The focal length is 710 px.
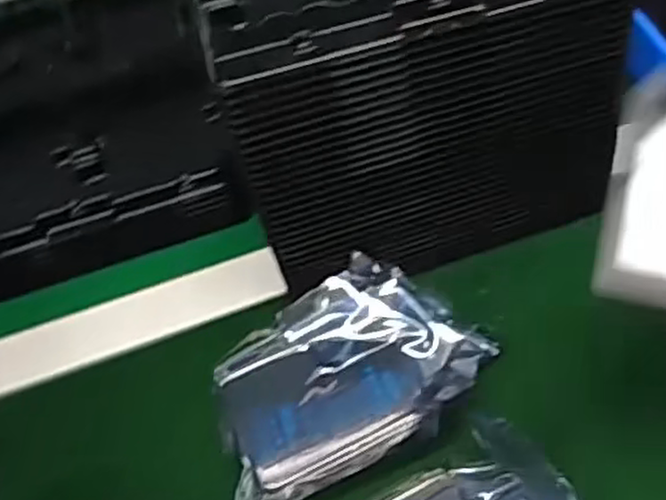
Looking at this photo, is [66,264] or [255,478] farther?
[66,264]

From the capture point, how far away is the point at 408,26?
326 millimetres

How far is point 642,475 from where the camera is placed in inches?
15.19

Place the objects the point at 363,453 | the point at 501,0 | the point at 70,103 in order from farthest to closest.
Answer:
the point at 70,103 > the point at 363,453 > the point at 501,0

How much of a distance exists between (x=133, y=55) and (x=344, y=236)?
0.267 metres

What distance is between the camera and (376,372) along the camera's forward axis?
1.252 ft

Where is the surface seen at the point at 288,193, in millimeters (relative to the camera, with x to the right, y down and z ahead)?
(-21, -29, 377)

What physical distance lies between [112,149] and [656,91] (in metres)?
0.379

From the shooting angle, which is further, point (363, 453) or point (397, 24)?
point (363, 453)

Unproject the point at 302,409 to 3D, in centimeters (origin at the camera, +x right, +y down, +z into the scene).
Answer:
(-1.3, 8.2, 38.2)

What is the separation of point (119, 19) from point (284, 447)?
0.389 metres

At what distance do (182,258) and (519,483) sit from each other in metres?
0.290

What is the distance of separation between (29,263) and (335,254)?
0.205 meters

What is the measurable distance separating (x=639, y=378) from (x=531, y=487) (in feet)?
0.347

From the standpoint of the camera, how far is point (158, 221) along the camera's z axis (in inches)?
20.54

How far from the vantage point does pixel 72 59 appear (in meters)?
0.589

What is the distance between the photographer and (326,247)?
1.348ft

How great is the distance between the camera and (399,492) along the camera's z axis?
359 mm

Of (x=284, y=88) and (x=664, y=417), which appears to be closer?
(x=284, y=88)

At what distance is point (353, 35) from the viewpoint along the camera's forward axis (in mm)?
320

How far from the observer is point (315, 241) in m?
0.405

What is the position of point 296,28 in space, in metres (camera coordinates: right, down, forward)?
(-0.015, -0.097, 0.313)

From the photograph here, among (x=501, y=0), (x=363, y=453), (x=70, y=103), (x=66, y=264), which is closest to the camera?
(x=501, y=0)
